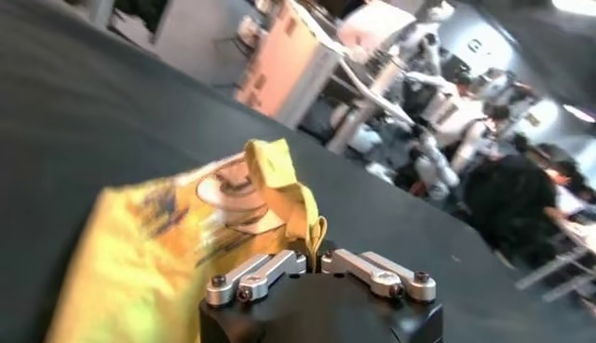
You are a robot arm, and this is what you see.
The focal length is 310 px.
Tell me which of the spot at pixel (299,163) and the spot at pixel (171,19) is more distant from the lens.
The spot at pixel (171,19).
What is the depth value of the spot at pixel (479,202) in m?
Approx. 3.29 m.
Let me know the depth of the spot at pixel (513,172). In m, please.
Approx. 3.03 m.
Please tell me the depth of the spot at pixel (496,174) as seen from the camera. In m, please.
Approx. 3.15 m.
Could you tell me how far apart the spot at pixel (546,225) and the spot at pixel (438,22) really are in m?
Approx. 2.27 m.
Is the spot at pixel (438,22) less than 1.5 m from the camera? True or false?
False.
